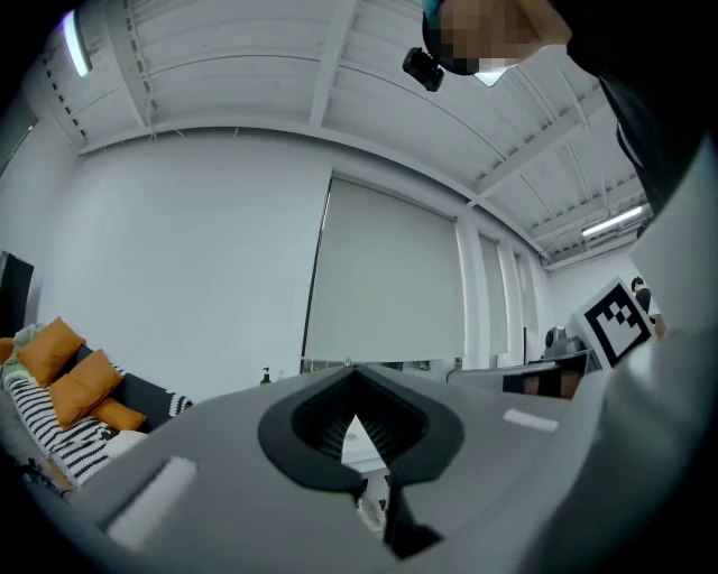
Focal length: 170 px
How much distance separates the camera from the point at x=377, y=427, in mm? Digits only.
74
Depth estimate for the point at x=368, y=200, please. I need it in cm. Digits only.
150.9
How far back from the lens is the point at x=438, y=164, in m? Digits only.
1.506
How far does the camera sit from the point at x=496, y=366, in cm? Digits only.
186.5
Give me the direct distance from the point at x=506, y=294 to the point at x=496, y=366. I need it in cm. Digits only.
106.4
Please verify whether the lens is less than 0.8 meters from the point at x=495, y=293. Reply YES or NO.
NO
